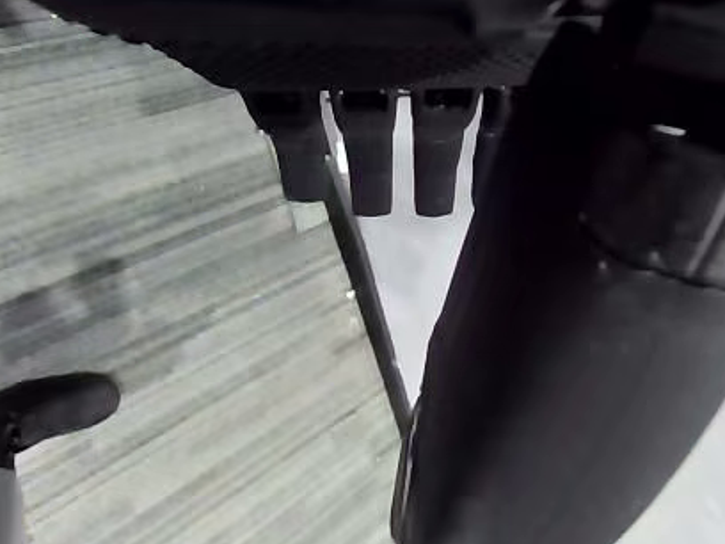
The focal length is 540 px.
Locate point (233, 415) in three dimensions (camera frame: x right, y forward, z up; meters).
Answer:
(-0.187, 0.845, -0.211)

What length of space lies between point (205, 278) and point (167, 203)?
11.1cm

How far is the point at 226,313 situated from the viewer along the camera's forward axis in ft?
2.658

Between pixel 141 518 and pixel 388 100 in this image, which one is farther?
pixel 141 518

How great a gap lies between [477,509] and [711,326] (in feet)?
0.134

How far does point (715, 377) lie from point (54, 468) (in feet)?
2.654

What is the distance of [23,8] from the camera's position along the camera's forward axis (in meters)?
0.621

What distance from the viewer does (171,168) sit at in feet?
2.402

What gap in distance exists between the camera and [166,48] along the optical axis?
69 mm

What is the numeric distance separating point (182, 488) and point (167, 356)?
0.198 meters

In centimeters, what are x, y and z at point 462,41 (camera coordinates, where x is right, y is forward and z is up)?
(1.2, 6.1, 2.7)

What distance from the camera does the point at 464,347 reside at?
2.71 inches

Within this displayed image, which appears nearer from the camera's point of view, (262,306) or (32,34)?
(32,34)

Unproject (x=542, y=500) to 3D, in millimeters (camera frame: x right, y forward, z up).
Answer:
(25, 72, -31)

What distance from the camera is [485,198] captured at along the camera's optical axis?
66 mm

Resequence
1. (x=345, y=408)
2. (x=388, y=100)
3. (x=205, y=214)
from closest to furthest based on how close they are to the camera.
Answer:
(x=388, y=100)
(x=205, y=214)
(x=345, y=408)

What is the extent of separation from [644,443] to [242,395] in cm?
82.6

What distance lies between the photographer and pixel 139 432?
0.772 m

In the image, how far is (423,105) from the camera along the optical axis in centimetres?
11.9

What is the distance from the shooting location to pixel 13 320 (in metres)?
0.669

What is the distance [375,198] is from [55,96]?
0.598 metres

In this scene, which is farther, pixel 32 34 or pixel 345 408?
pixel 345 408

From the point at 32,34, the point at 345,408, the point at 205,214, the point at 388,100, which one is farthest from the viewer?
the point at 345,408
